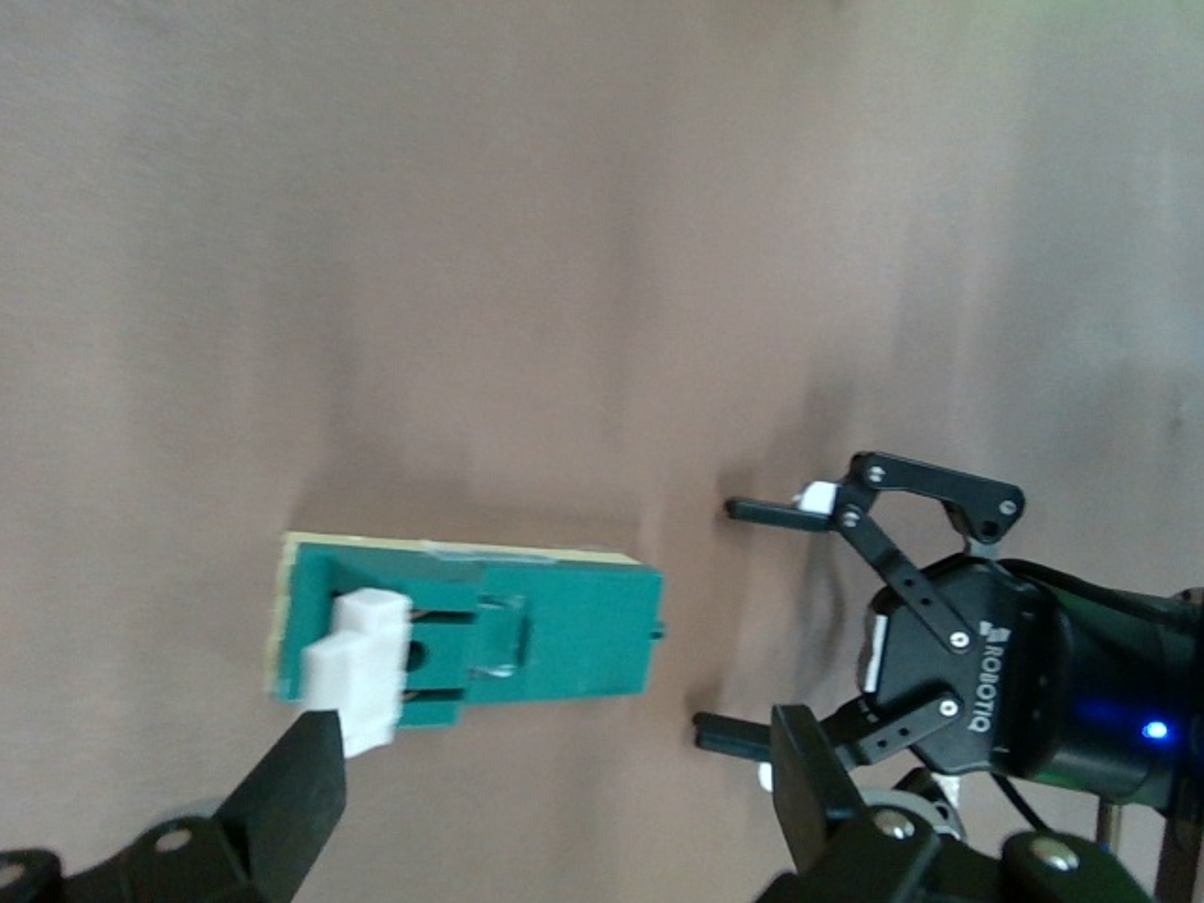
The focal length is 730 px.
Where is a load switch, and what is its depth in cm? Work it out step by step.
Position in the image: (546, 631)
Edge pixels: (463, 708), (474, 545)
Size in the image = √((474 − 463)² + (708 − 545)²) = 163 px
Physical size ≈ 4.9 cm
Distance from the camera = focal length × physical size ÷ size in the image = 730 × 4.9 ÷ 163 = 21.9 cm
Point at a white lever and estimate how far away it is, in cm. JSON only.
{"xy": [360, 670], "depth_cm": 16.8}
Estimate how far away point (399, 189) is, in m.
0.22
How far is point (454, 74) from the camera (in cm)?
22.6
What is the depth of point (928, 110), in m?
0.33
